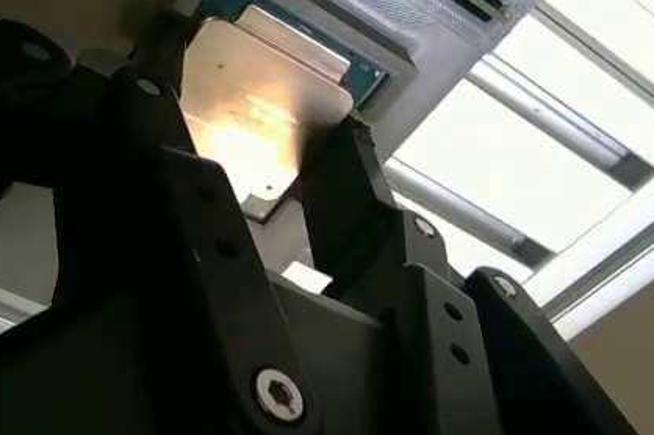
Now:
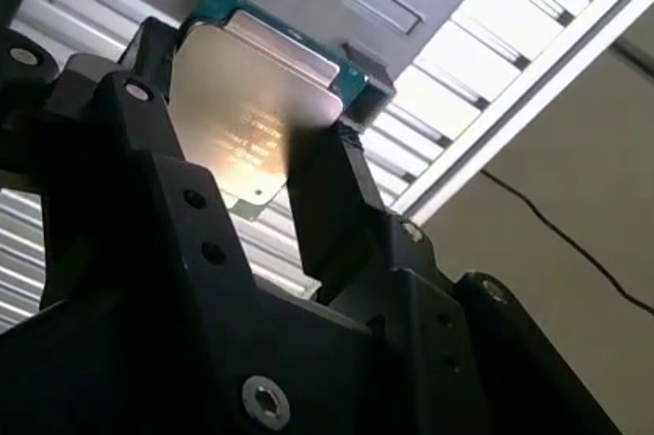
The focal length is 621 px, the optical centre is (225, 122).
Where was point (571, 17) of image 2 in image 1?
[648, 172]
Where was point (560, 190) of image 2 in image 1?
hidden
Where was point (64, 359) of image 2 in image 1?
on the gripper
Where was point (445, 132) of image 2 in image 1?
hidden
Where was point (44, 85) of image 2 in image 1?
on the gripper
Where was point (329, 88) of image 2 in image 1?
moved
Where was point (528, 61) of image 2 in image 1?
[547, 253]
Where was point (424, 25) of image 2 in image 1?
hidden
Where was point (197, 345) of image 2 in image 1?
on the gripper
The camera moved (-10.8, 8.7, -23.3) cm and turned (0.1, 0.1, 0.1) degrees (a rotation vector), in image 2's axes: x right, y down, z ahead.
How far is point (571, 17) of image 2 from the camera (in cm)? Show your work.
In image 1: (648, 172)
Lens distortion: small
Without the rotation = (648, 172) rotated by (-0.1, -0.1, -0.1) degrees = (647, 172)
Shift in y = 172 - 17 = 155 px
Pixels from centre = 172 - 122 = 50 px
Depth = (focal length * move down - pixels from centre * move ahead) / shift = (621 * 8.7 - 50 * (-23.3)) / 155 = (5402.7 - (-1165)) / 155 = 6567.7 / 155 = 42.4 cm
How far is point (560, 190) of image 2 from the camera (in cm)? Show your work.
In image 1: hidden, so can't triangulate
Depth by eye ~ 148.4 cm
